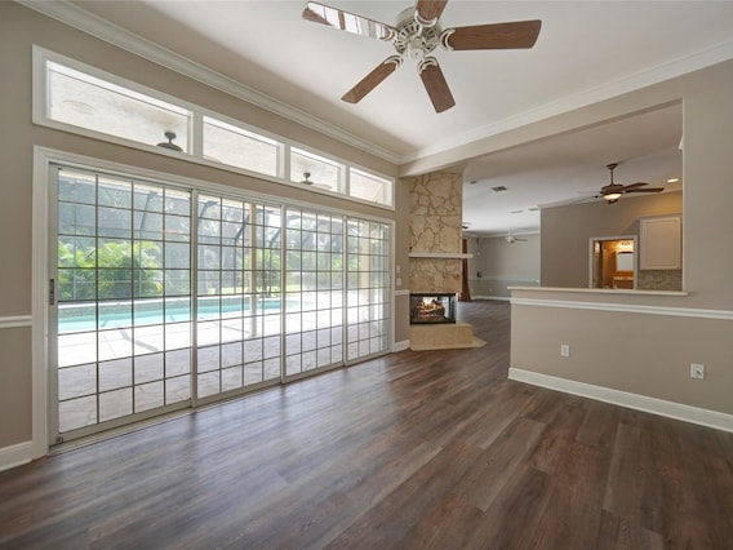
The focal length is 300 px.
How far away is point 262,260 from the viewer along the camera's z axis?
3.46m

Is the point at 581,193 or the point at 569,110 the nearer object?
the point at 569,110

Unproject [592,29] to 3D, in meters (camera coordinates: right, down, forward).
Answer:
(1.77, -1.92, 2.30)

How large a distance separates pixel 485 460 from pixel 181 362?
280 centimetres

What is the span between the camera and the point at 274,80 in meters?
3.04

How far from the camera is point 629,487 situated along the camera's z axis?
6.06ft

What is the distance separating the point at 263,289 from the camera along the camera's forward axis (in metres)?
3.48

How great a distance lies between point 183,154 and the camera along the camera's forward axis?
2826 mm

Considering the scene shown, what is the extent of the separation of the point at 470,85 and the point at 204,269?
3.25m

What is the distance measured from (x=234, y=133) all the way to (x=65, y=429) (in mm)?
2965

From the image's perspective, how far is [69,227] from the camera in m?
2.35

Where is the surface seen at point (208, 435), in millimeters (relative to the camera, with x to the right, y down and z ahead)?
(-1283, 1306, 2474)

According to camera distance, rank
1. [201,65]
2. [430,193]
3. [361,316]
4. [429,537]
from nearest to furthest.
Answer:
1. [429,537]
2. [201,65]
3. [361,316]
4. [430,193]

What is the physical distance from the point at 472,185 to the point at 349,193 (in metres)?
3.23

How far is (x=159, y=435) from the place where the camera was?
2476 mm

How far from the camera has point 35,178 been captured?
2165 millimetres

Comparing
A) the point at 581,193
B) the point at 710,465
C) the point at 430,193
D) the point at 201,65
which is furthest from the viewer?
the point at 581,193

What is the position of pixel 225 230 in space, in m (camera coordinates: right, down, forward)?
(-1.47, -0.47, 3.16)

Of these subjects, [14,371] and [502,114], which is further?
[502,114]

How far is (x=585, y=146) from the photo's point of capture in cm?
427

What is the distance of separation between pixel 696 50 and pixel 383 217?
3.56 m

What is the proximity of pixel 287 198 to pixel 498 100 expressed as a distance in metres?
2.61

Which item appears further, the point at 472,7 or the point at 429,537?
the point at 472,7
